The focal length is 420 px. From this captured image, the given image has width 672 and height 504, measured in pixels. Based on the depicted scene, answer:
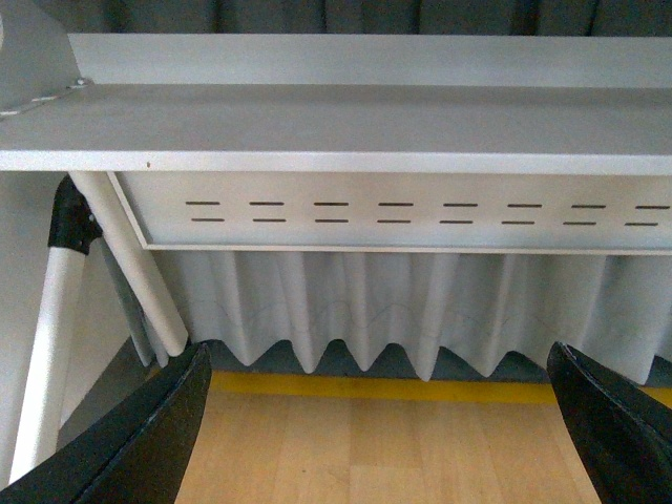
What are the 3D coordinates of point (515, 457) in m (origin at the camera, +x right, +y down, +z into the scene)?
(0.301, 0.334, 0.697)

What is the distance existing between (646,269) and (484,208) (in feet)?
0.983

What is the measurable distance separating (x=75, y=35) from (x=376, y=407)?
719mm

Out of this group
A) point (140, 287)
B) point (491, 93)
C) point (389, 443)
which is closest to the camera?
point (491, 93)

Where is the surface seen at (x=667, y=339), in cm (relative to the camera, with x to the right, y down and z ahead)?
(56.7, 13.9, 70.9)

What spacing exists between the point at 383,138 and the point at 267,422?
22.36 inches

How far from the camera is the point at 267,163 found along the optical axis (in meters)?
0.379

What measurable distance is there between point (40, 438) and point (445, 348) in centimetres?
67.3

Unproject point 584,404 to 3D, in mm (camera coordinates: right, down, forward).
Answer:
(51, 30, 85)

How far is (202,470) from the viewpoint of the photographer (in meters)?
0.675

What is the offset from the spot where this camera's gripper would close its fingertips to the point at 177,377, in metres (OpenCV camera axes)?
(-0.041, 0.003, -0.017)

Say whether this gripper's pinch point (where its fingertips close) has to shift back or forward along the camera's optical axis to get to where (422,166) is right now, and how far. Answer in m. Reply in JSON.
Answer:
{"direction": "forward", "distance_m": 0.282}

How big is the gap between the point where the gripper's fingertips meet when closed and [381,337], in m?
0.683

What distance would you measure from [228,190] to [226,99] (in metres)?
0.113

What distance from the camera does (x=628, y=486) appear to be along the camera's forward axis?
7.5 cm

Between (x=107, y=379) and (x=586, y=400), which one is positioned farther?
(x=107, y=379)

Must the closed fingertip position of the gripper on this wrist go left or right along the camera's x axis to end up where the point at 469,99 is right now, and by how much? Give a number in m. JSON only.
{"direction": "right", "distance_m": 0.148}

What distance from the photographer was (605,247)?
23.27 inches

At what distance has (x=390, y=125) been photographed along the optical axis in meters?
0.434

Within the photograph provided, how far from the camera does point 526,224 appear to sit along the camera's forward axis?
561 mm

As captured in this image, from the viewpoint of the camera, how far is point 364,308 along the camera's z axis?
70.1 centimetres

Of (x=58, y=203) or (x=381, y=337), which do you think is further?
(x=381, y=337)

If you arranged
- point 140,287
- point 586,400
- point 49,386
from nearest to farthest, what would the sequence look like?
point 586,400 → point 49,386 → point 140,287

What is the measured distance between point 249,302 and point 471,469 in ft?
1.518

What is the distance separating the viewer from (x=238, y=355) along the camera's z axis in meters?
0.782

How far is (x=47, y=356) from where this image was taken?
443 millimetres

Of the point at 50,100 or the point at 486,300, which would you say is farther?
the point at 486,300
